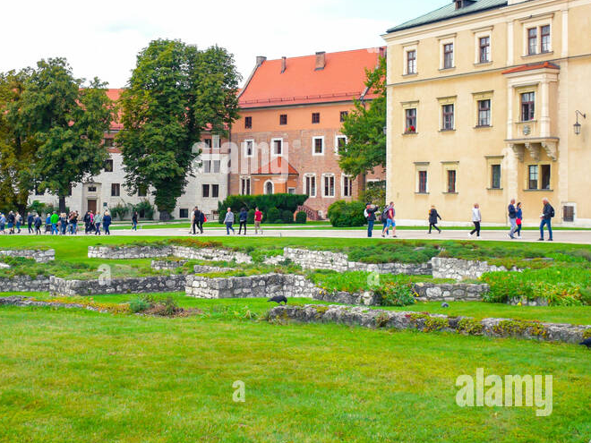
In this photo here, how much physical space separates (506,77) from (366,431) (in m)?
43.9

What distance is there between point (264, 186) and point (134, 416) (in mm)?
71919

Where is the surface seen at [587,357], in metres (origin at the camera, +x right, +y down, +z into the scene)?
(4.13, 1.93, 10.96)

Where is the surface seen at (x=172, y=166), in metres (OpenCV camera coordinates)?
(-11.01, -4.95, 65.43)

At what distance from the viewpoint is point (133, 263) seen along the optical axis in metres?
27.8

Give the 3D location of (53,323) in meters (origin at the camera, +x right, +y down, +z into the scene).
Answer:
(-4.54, 1.91, 13.67)

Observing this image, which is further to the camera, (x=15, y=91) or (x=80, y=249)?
(x=15, y=91)

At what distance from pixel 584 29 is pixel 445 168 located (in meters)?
12.7

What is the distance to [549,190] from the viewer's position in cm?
4619

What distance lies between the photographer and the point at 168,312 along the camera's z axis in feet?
54.1

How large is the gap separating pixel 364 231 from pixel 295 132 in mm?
37467

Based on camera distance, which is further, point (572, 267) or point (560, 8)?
point (560, 8)

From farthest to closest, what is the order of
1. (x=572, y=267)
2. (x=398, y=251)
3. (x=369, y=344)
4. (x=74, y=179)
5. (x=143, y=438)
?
(x=74, y=179)
(x=398, y=251)
(x=572, y=267)
(x=369, y=344)
(x=143, y=438)

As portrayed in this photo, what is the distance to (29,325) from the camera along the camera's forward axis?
13250 mm

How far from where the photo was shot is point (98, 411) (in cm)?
775

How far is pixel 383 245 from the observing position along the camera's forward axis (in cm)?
2810

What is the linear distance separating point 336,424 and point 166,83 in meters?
63.3

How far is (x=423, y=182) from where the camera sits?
53.9 meters

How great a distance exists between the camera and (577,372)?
9961 mm

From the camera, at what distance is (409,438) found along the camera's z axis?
7.20 metres

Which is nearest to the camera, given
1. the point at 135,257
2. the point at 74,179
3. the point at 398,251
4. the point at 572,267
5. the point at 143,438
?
the point at 143,438

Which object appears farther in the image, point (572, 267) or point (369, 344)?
point (572, 267)

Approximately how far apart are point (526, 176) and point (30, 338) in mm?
40790
